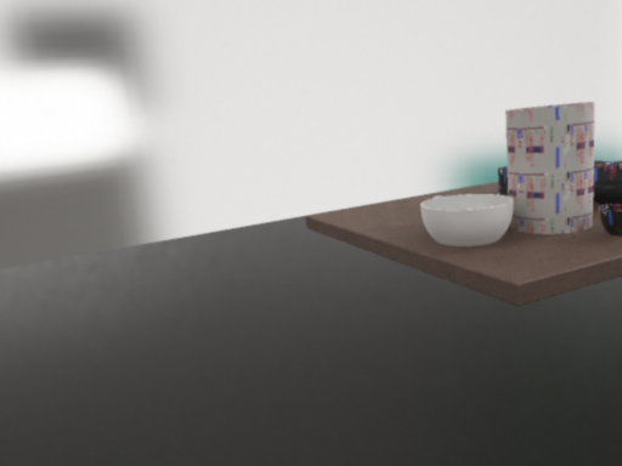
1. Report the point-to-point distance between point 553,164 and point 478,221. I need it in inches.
6.2
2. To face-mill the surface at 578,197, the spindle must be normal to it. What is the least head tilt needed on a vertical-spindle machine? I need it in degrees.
89
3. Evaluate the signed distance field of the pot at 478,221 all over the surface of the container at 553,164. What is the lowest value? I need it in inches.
0.7
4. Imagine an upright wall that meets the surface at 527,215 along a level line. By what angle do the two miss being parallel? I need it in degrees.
2
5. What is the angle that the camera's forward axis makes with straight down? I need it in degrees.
78
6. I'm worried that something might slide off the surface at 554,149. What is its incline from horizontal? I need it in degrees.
90
